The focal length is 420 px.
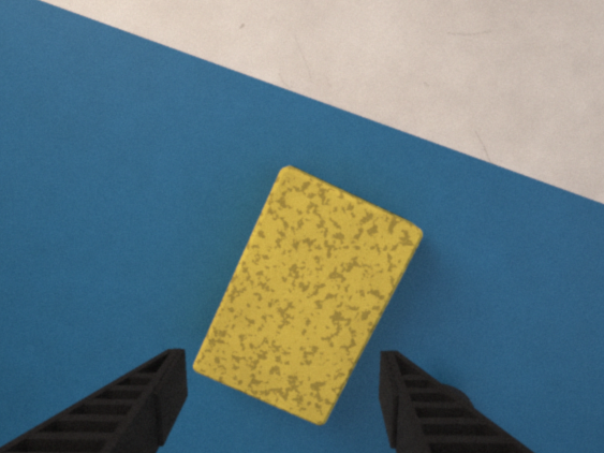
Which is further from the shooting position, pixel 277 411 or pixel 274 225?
pixel 277 411

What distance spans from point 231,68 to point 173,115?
38 mm

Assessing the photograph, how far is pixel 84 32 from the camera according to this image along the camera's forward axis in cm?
21.2

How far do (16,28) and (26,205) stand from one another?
0.089 m

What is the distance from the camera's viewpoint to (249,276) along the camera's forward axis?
0.661 ft

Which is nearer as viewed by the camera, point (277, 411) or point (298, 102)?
point (298, 102)

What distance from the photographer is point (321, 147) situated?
0.215m

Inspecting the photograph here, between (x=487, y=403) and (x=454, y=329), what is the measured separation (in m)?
0.049

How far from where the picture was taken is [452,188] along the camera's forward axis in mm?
215

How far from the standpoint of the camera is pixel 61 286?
236 mm

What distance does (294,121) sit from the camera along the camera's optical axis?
0.701 ft

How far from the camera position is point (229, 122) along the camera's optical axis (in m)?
0.215

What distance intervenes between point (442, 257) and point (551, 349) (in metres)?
0.081

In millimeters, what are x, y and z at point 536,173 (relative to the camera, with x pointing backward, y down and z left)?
(-212, -28, -122)

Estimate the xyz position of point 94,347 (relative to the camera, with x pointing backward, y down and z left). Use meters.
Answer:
(-0.241, 0.068, 0.117)

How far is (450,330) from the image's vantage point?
0.229m
